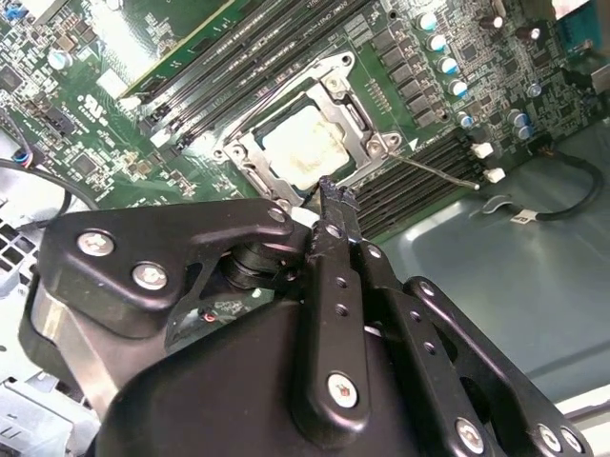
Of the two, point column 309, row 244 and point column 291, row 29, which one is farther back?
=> point column 291, row 29
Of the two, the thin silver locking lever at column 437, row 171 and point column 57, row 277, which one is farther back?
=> thin silver locking lever at column 437, row 171
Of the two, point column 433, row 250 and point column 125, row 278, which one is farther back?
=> point column 433, row 250
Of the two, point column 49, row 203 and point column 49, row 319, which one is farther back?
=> point column 49, row 203
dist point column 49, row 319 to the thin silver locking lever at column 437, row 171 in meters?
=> 0.221
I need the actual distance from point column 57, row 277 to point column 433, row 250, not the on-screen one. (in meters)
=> 0.219
